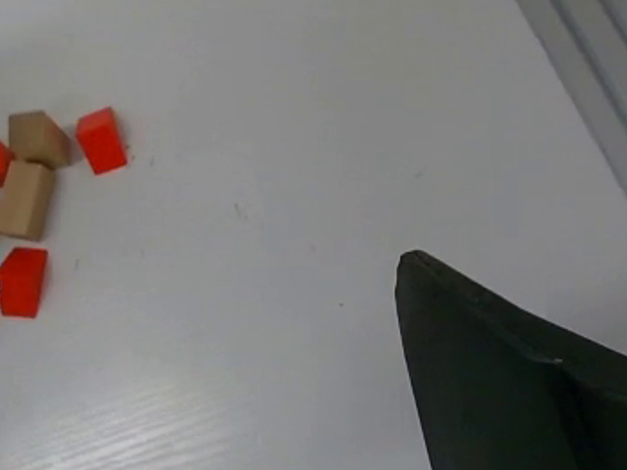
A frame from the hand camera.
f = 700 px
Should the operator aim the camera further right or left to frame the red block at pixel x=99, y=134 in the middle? left
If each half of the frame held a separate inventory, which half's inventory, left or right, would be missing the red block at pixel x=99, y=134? right
